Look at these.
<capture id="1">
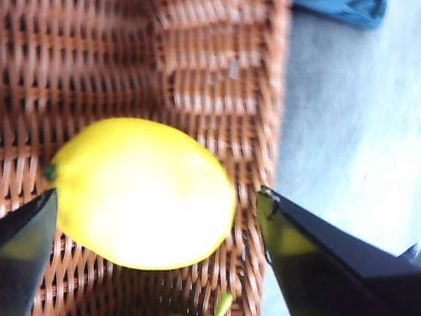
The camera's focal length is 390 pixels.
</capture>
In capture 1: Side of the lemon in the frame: left.
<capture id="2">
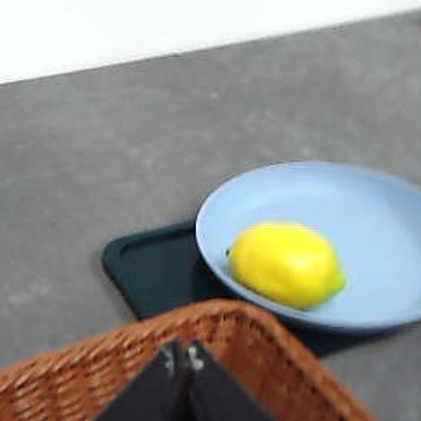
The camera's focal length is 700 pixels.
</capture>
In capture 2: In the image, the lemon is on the right.
